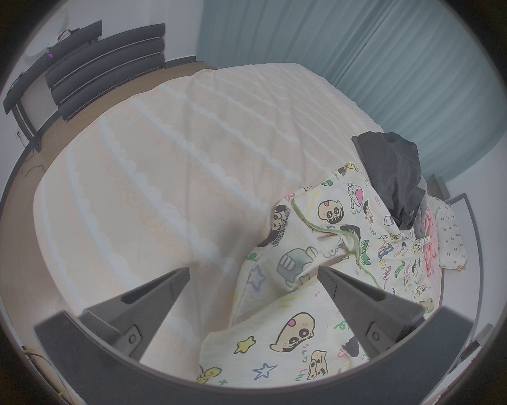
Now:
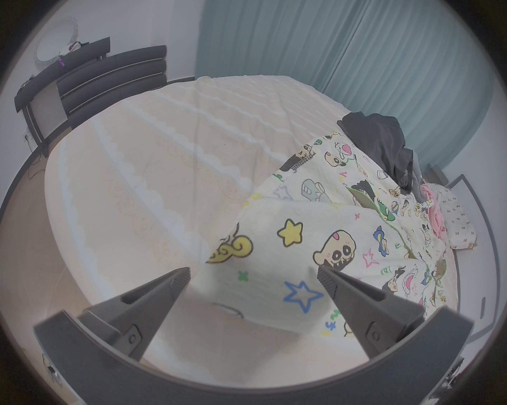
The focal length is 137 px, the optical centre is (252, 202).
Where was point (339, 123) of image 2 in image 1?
[354, 139]
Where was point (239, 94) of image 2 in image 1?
[242, 103]
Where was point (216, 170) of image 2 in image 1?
[214, 264]
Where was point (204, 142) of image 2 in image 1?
[197, 216]
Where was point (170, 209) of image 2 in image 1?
[176, 314]
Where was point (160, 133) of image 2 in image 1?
[143, 197]
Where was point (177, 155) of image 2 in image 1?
[168, 242]
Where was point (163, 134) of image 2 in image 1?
[146, 199]
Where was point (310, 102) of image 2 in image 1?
[325, 108]
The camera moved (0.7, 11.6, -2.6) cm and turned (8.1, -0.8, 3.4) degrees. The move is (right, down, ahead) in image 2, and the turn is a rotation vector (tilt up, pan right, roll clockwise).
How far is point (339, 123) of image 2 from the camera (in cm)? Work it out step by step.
In image 1: (354, 139)
Lens distortion: too large to triangulate
Estimated depth ≈ 38.5 cm
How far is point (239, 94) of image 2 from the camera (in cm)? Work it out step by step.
In image 1: (242, 103)
Lens distortion: too large to triangulate
Estimated depth ≈ 30.3 cm
